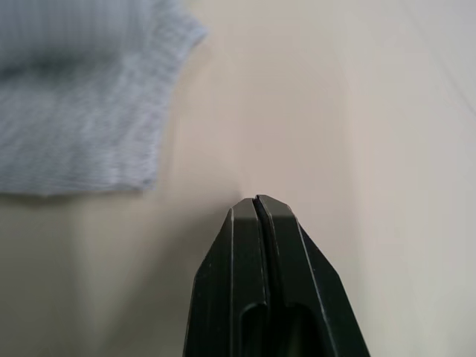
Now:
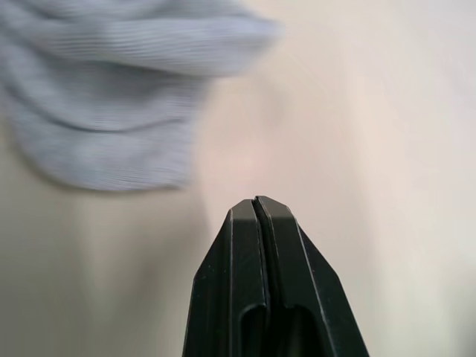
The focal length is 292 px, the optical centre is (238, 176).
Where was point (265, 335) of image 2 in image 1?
on the gripper
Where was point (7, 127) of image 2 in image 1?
out of view
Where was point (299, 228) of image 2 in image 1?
on the gripper
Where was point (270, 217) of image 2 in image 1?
on the gripper
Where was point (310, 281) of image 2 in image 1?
on the gripper
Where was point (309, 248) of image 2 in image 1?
on the gripper
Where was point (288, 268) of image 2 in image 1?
on the gripper
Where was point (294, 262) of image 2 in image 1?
on the gripper
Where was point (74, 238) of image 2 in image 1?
out of view
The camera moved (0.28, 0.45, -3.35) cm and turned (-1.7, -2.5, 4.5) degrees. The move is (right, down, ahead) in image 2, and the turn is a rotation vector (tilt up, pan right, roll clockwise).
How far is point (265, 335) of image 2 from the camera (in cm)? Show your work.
Same point in image 1: it moves with the camera, so can't triangulate
Depth ≈ 5.9 cm
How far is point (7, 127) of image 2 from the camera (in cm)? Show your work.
Same point in image 1: out of view, so can't triangulate
Depth ≈ 11.1 cm
